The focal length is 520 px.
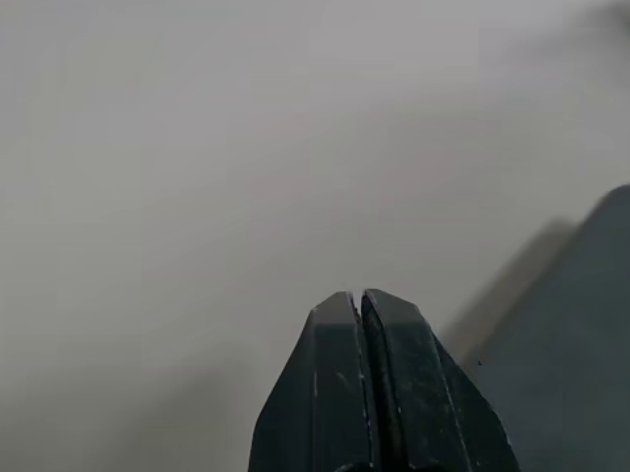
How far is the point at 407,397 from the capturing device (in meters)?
0.063

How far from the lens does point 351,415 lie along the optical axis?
61mm

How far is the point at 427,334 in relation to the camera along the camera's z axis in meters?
0.075

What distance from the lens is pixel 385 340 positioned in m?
0.072

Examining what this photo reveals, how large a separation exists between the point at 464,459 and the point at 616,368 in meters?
0.102

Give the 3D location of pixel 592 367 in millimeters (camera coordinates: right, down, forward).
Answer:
(74, 35, 136)

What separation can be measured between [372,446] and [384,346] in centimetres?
1.5

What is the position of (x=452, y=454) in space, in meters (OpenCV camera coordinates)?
(0.016, 0.025, 0.058)

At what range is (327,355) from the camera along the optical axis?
0.231 feet

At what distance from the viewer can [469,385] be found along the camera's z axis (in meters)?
0.067

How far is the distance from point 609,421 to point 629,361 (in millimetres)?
22

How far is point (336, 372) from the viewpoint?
68 millimetres

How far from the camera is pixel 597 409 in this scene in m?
0.127

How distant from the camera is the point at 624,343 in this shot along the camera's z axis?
143 millimetres

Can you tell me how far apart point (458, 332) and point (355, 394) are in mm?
127

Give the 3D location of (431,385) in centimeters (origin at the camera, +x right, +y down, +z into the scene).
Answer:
(1.5, 1.9, 6.5)
